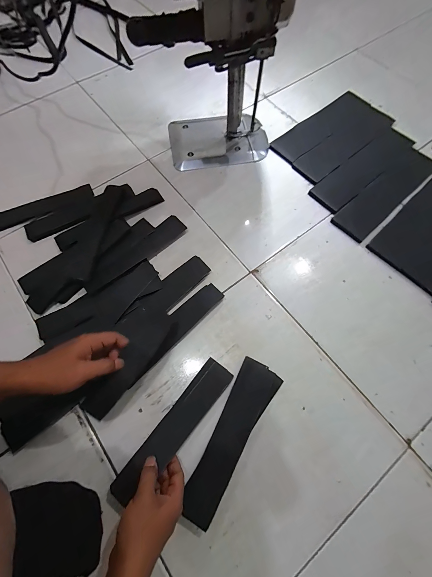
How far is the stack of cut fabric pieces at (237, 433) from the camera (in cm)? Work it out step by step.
Edge pixels: (265, 366), (186, 519)
Real span ≈ 27.7 cm
Span in pixels = √((265 − 186)² + (519 − 366)²) = 172 px
Focal length ≈ 260 px
Distance from the camera = focal length × real span ÷ span in pixels = 260 × 27.7 ÷ 172 = 41.9 cm
